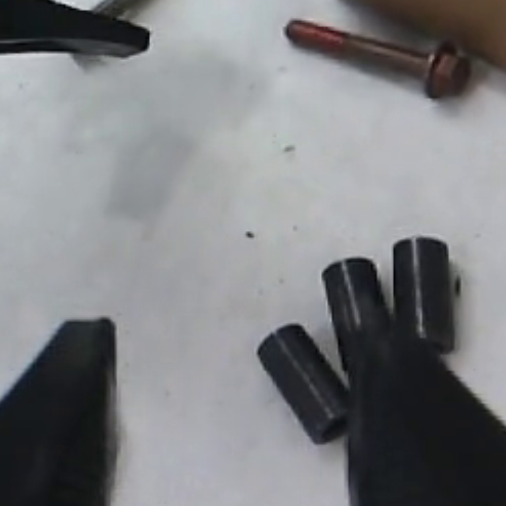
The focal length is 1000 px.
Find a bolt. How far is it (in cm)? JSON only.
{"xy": [441, 70], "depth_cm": 34.6}
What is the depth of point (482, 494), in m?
0.080
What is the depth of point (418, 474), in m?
0.086
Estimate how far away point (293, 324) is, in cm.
32.1
